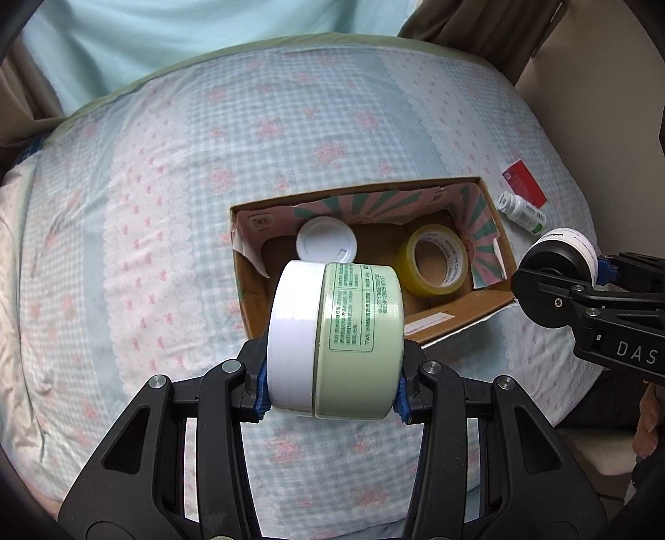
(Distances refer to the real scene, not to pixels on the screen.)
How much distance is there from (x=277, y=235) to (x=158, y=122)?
1.157 ft

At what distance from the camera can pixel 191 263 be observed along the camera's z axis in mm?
306

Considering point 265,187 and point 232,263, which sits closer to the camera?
point 232,263

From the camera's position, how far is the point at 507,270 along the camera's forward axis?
0.27m

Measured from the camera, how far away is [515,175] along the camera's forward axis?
0.39 metres

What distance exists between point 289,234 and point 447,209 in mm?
240

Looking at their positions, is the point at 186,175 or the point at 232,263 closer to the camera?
the point at 232,263

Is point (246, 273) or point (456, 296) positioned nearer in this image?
point (246, 273)

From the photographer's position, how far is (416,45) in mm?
499

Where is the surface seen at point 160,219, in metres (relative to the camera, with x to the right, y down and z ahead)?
(-0.256, -0.052, 0.316)

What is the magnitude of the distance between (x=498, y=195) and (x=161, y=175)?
0.59m

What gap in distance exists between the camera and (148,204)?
31.9cm

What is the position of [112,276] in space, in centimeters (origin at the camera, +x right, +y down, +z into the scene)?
(-33.7, 3.4, 28.3)

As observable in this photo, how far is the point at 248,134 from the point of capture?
367mm

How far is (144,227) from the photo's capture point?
0.31 m

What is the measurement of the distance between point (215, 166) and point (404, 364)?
0.38 metres

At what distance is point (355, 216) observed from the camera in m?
0.31
